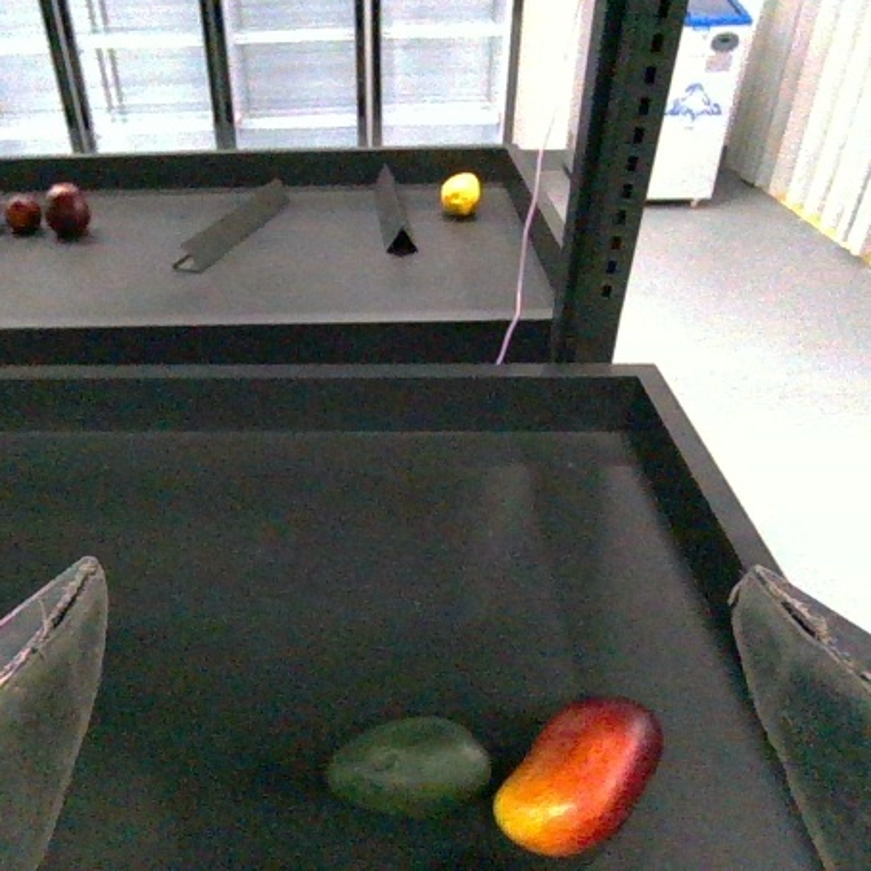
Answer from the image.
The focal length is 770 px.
Need the dark green oval fruit at (409,768)'s length. In mm, please. Leave out the unit.

101

Tell me the distance between the dark green oval fruit at (409,768) and the red-orange mango-like fruit at (580,776). In mm, please. Leave out the unit.

99

Need depth of the red-orange mango-like fruit at (580,776) from the camera. In mm, please. Leave out the unit.

442

